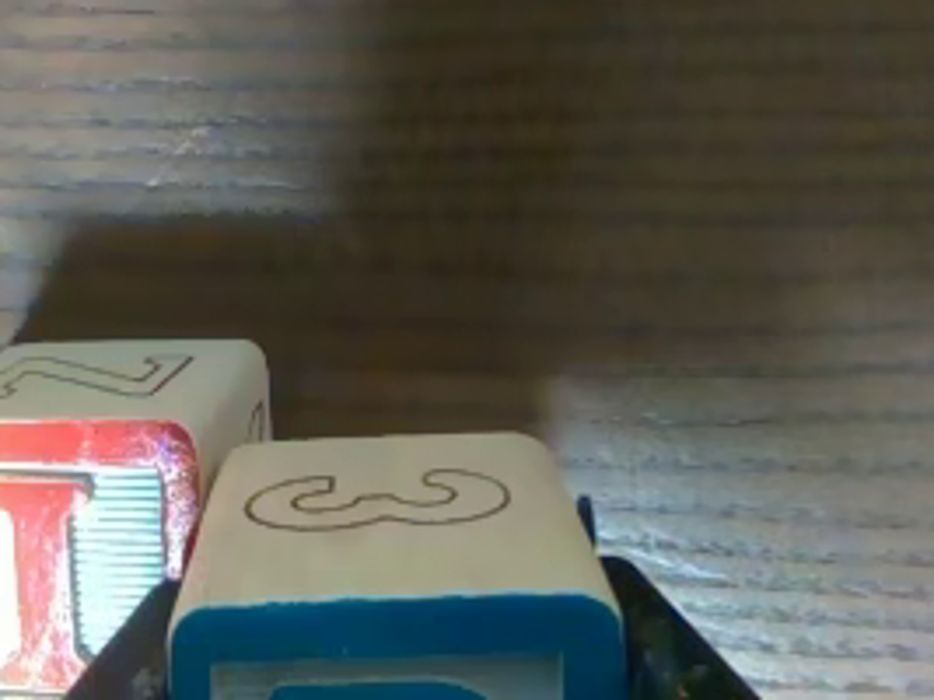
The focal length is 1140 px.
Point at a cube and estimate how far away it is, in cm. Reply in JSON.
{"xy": [397, 635], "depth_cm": 7.4}
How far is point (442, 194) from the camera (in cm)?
12.0
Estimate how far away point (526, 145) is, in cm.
11.8
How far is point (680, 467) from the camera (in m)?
0.121
